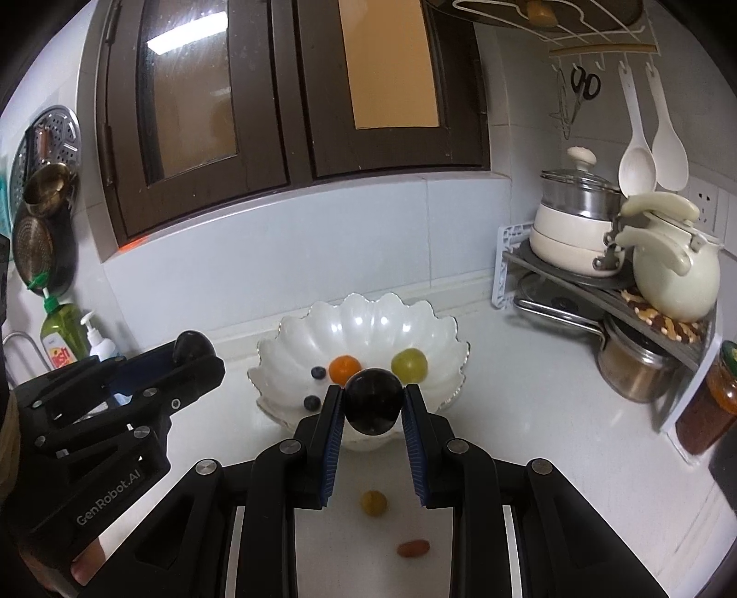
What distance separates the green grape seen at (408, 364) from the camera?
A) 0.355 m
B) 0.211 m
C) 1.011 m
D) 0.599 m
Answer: A
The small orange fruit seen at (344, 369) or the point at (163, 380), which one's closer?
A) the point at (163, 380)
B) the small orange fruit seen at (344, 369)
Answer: A
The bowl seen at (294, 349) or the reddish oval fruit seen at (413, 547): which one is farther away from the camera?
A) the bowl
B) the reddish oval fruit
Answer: A
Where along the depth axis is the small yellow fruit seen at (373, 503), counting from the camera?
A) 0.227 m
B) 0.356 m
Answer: A
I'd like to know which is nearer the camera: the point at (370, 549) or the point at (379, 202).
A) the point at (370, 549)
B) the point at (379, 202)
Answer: A
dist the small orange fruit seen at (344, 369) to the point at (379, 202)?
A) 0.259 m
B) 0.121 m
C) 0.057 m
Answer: A
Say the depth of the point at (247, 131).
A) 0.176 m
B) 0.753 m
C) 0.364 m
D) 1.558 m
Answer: C
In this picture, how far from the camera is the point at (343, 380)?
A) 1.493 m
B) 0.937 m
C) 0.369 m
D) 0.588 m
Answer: C
